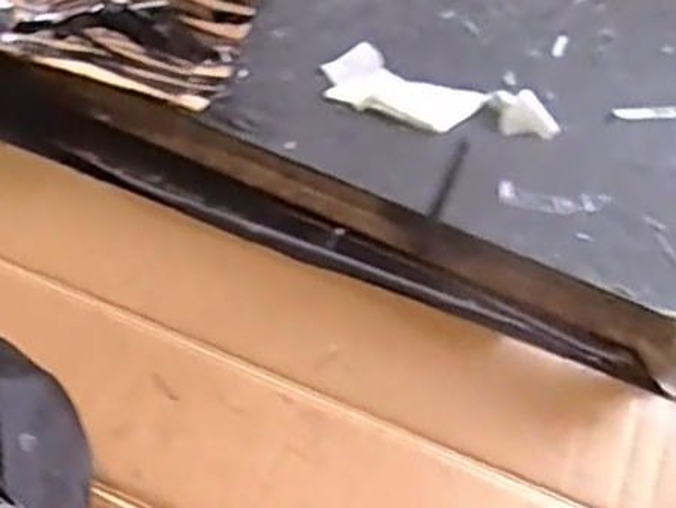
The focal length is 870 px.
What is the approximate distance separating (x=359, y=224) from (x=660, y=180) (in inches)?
14.79

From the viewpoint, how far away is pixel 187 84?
95.9 cm

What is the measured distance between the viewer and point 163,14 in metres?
1.082

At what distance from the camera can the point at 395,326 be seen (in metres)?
0.808

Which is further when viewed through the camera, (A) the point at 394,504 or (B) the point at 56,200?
(B) the point at 56,200

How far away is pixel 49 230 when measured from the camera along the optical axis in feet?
2.810

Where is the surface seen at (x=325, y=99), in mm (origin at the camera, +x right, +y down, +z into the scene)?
(-19, -173, 1043)

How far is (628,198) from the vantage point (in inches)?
39.37

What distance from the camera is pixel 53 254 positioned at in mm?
834

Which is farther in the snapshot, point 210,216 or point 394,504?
point 210,216

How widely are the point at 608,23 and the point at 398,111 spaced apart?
0.349 meters

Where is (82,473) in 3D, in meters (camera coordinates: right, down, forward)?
(-0.186, 0.160, 0.607)

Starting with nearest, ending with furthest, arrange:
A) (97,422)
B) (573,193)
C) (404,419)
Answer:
(97,422) < (404,419) < (573,193)

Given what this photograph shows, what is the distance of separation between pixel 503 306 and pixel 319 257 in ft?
0.565

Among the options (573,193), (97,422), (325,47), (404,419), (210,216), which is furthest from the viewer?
(325,47)

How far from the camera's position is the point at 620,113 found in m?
1.100

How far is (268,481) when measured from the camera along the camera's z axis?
0.670 m

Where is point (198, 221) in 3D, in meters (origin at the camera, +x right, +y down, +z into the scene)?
(-0.138, -0.032, 0.859)

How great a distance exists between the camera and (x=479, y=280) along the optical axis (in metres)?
0.832

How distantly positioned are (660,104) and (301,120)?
0.422 metres

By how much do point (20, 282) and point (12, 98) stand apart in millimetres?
251

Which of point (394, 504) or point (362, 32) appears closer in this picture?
point (394, 504)

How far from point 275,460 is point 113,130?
40.6cm
